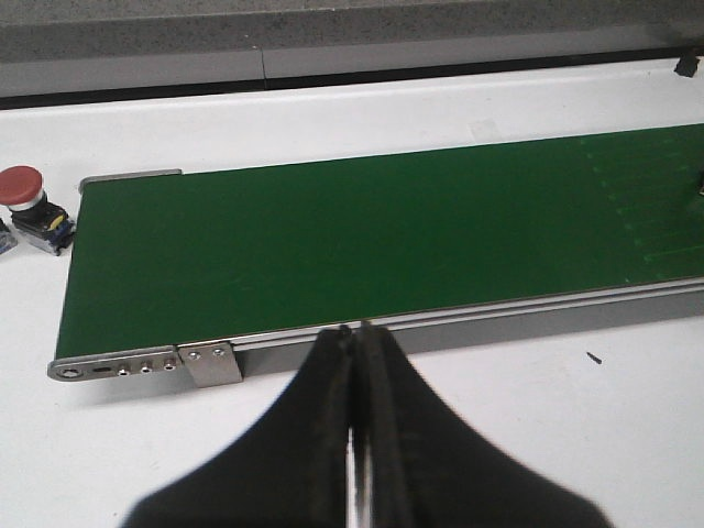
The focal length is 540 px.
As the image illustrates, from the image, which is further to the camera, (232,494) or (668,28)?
(668,28)

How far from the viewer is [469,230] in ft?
1.343

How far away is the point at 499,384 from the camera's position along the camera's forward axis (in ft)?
1.358

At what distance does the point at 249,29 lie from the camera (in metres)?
0.525

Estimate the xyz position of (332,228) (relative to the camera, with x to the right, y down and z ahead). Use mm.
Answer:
(-15, -9, 407)

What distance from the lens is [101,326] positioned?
1.166 ft

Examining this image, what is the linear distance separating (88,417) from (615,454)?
37.7cm

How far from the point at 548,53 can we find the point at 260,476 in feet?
2.142

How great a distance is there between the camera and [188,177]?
1.414 ft

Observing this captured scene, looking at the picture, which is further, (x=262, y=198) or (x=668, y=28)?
(x=668, y=28)

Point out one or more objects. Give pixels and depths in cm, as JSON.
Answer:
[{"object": "red button", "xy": [33, 208], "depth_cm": 42.7}]

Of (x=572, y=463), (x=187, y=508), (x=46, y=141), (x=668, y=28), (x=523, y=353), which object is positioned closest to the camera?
(x=187, y=508)

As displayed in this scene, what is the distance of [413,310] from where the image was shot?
369 millimetres

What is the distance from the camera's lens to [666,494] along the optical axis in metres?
0.371

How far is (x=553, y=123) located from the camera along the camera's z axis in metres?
0.580

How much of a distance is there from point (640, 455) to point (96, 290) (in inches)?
15.65

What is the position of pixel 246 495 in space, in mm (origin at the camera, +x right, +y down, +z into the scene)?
(-12, 28, 60)

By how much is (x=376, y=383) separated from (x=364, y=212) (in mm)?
329
